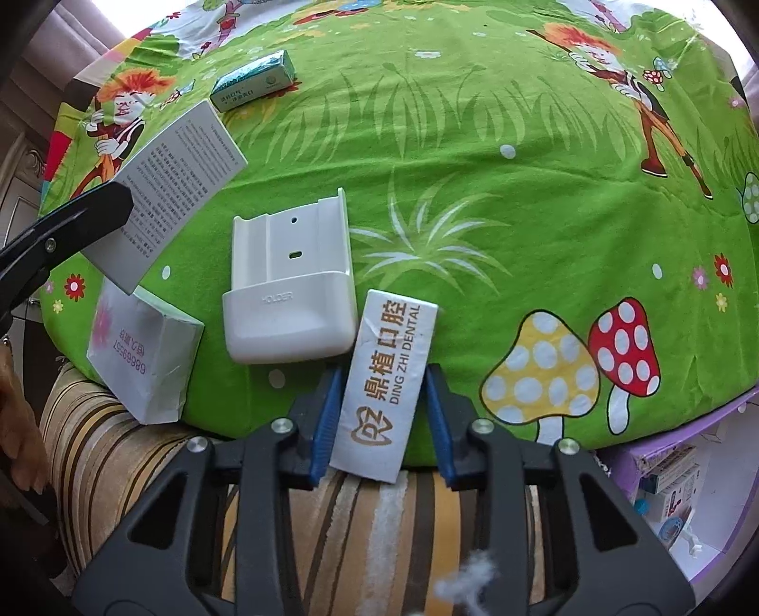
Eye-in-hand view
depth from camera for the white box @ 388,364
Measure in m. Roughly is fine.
Maybe 0.12 m.
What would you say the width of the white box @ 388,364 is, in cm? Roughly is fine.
It's about 3 cm across.
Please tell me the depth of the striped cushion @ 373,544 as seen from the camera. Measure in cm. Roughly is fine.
Maybe 8 cm.
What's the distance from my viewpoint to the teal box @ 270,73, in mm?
It's roughly 168 mm from the lens.
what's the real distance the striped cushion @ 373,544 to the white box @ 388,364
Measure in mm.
It's about 74 mm.
